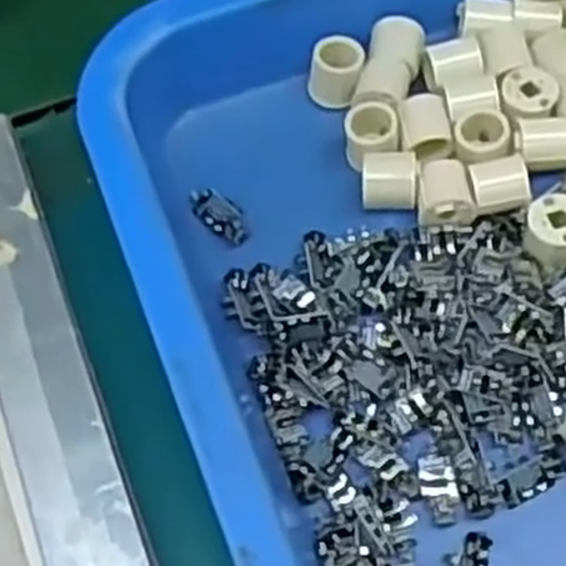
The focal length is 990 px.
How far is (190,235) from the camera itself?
1.173ft

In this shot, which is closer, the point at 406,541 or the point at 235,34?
the point at 406,541

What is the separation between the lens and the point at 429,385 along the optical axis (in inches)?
12.58

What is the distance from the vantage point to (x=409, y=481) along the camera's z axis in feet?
1.033

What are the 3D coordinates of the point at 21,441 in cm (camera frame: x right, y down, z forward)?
(-8.2, 5.0, 30.8)

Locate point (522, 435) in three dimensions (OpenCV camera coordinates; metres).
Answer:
(0.076, 0.048, 0.317)

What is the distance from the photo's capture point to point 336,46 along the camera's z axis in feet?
1.240

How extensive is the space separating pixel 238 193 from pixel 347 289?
0.059m

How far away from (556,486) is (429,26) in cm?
18.5

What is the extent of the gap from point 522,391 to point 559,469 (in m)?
0.027

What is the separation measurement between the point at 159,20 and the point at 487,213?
0.450 ft

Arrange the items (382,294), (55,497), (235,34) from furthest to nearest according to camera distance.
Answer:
(235,34)
(382,294)
(55,497)

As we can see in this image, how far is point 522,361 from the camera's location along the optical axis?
0.324 meters

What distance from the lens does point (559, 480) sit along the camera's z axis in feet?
1.029

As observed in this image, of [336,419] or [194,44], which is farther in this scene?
[194,44]

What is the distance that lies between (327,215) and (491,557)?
131mm

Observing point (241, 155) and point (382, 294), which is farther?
point (241, 155)

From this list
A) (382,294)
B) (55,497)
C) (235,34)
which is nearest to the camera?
(55,497)

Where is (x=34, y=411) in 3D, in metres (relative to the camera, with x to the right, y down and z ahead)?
(-0.079, 0.041, 0.311)

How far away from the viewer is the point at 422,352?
324mm

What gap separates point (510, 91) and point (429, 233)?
0.203ft

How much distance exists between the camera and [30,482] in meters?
0.301

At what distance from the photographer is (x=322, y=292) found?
33.9 cm
